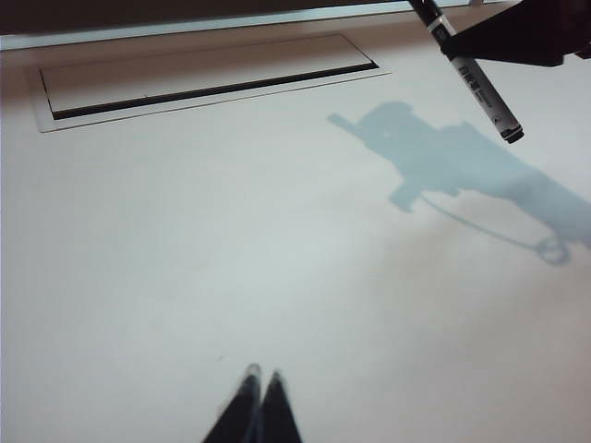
Q1. Identify the one closer to the camera: the spot at pixel 131,366 or the spot at pixel 81,17. Answer in a sentence.
A1. In the depth comparison of the spot at pixel 131,366 and the spot at pixel 81,17, the closer one is the spot at pixel 131,366.

Q2. Is the spot at pixel 112,377 more distant from the camera than 530 millimetres?
A2. No.

Q3. Which one is less deep in the scene, the spot at pixel 435,362 or the spot at pixel 561,286? Answer in a sentence.
A3. In the comparison between the spot at pixel 435,362 and the spot at pixel 561,286, the closer to the camera is the spot at pixel 435,362.

Q4. Does the camera see the spot at pixel 135,281 from a shorter distance than the spot at pixel 54,427?
A4. No.

